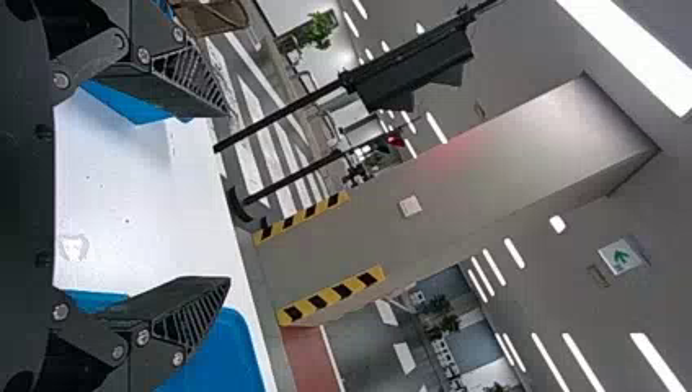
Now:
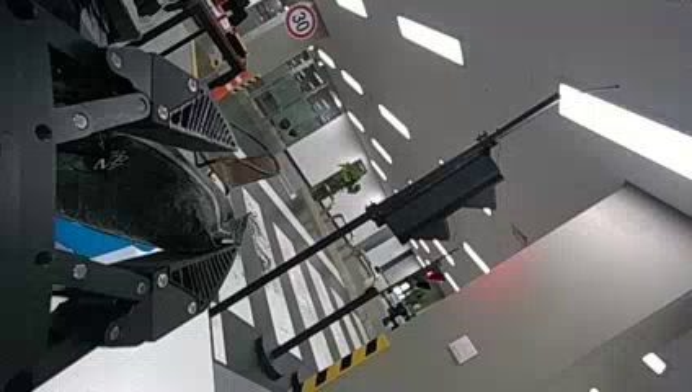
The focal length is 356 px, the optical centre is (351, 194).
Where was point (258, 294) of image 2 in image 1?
[229, 150]
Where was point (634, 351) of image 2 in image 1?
[545, 214]
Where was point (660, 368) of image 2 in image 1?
[560, 228]
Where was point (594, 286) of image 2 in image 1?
[528, 163]
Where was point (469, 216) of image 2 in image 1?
[436, 86]
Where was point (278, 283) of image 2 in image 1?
[247, 140]
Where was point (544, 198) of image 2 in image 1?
[509, 77]
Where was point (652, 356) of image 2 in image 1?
[557, 219]
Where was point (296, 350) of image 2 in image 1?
[264, 199]
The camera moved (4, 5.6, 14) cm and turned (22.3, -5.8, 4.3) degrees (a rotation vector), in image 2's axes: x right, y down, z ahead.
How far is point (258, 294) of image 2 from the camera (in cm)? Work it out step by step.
In image 1: (229, 150)
Lens distortion: small
Corrected for the turn = (229, 150) rotated by (-22.3, 5.8, -4.3) degrees = (267, 298)
Shift in x = 267 - 258 = 9 px, too small to triangulate
Depth ≈ 298.4 cm
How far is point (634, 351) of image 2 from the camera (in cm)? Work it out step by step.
In image 1: (545, 214)
Lens distortion: small
Corrected for the turn = (545, 214) rotated by (-22.3, 5.8, -4.3) degrees = (625, 351)
Shift in x = 625 - 634 = -9 px, too small to triangulate
Depth ≈ 212.3 cm
